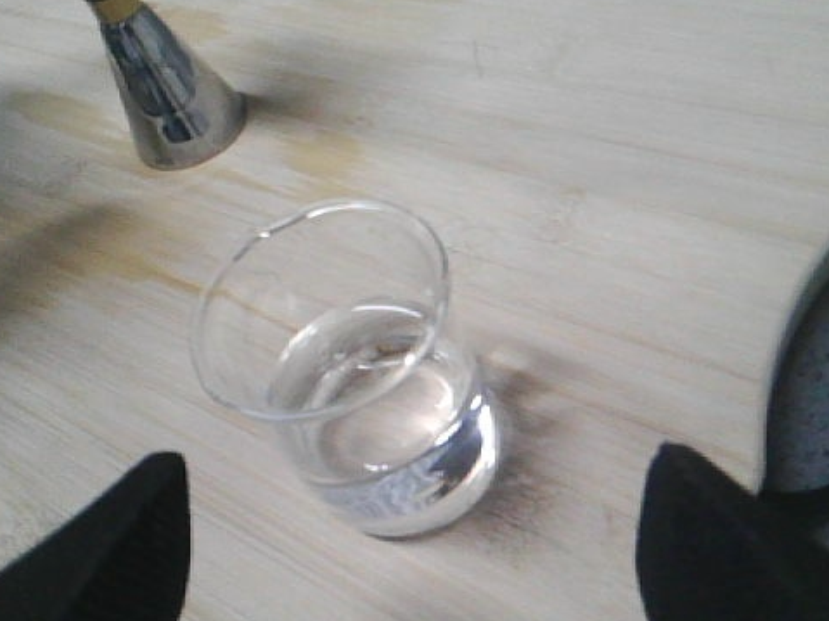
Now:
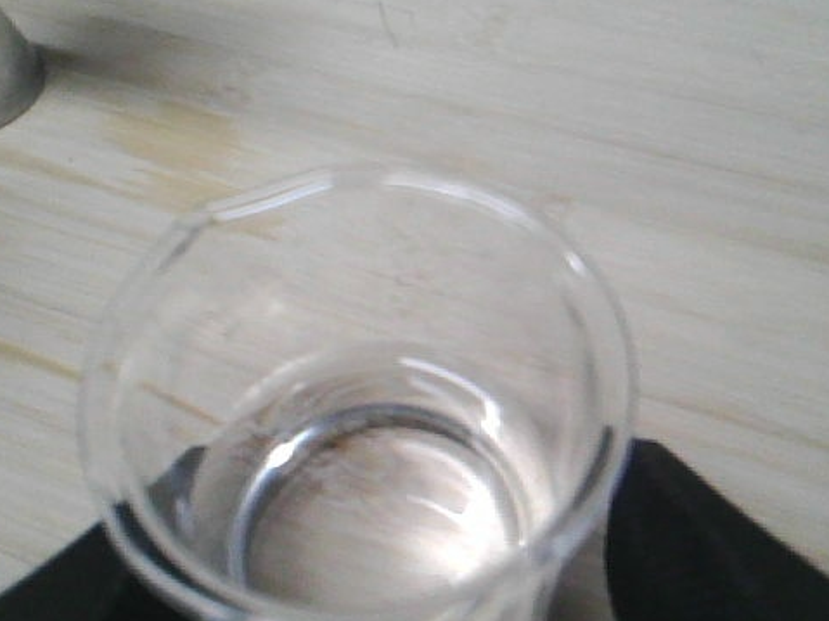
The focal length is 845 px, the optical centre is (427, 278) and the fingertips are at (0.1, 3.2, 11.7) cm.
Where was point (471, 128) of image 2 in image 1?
[524, 139]
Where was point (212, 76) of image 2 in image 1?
[349, 110]
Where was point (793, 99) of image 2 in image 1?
[791, 100]
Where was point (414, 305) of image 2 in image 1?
[459, 265]
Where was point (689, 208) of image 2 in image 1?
[675, 195]
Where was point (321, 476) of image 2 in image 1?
[373, 369]
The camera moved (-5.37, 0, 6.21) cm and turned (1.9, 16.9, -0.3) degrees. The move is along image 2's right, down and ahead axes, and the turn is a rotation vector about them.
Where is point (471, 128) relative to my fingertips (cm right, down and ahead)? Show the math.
Match in image 1: (524, 139)
Lens distortion: small
Corrected for the turn = (524, 139) rotated by (-1.9, -16.9, 0.3) degrees = (273, 166)
Disparity in x = 273 − 471 = -198 px
Pixels from centre = 273 − 427 = -154 px
Depth = (focal length × move right − pixels from centre × move ahead) ÷ disparity = (845 × (-5.37) − (-154) × 6.21) ÷ (-198) = (-4537.65 − (-956.34)) ÷ (-198) = -3581.31 ÷ (-198) = 18.1 cm
Right of the camera = (x − centre x) × depth ÷ focal length = (471 − 427) × 18.1 ÷ 845 = 0.9 cm
Down from the camera = (y − centre y) × depth ÷ focal length = (128 − 278) × 18.1 ÷ 845 = -3.2 cm
From the fingertips = (right, down, depth) − fingertips = (0.9, -3.2, 18.1) − (0.1, 3.2, 11.7) = (0.8, -6.4, 6.4) cm
Between the fingers? no
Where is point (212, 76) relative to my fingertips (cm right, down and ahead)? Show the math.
Match in image 1: (349, 110)
Lens distortion: small
Corrected for the turn = (349, 110) rotated by (-1.9, -16.9, 0.3) degrees = (85, 127)
Disparity in x = 85 − 212 = -127 px
Pixels from centre = 85 − 427 = -342 px
Depth = (focal length × move right − pixels from centre × move ahead) ÷ disparity = (845 × (-5.37) − (-342) × 6.21) ÷ (-127) = (-4537.65 − (-2123.82)) ÷ (-127) = -2413.83 ÷ (-127) = 19.0 cm
Right of the camera = (x − centre x) × depth ÷ focal length = (212 − 427) × 19.0 ÷ 845 = -4.8 cm
Down from the camera = (y − centre y) × depth ÷ focal length = (76 − 278) × 19.0 ÷ 845 = -4.5 cm
From the fingertips = (right, down, depth) − fingertips = (-4.8, -4.5, 19.0) − (0.1, 3.2, 11.7) = (-4.9, -7.7, 7.3) cm
Between the fingers? no
